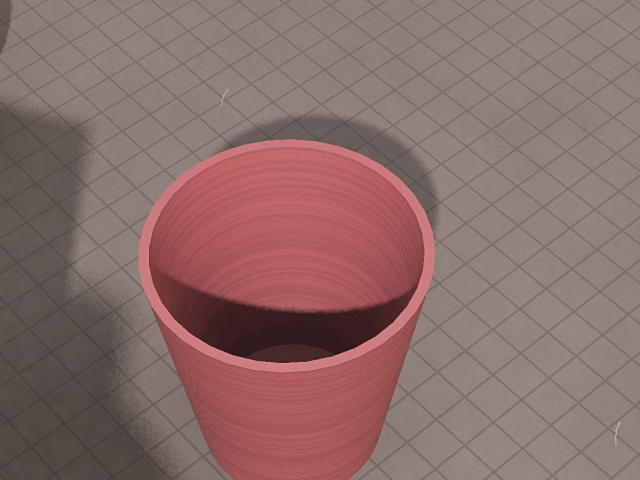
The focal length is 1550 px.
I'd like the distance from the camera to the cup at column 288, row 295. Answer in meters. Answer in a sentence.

I'd estimate 0.512 m.

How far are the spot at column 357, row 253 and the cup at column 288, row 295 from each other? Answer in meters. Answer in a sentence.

The distance is about 0.035 m.

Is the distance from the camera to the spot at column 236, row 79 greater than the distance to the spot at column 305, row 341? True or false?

true

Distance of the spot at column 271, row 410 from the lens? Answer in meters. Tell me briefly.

Around 0.440 m.

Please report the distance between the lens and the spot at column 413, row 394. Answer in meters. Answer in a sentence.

It's roughly 0.520 m from the lens.

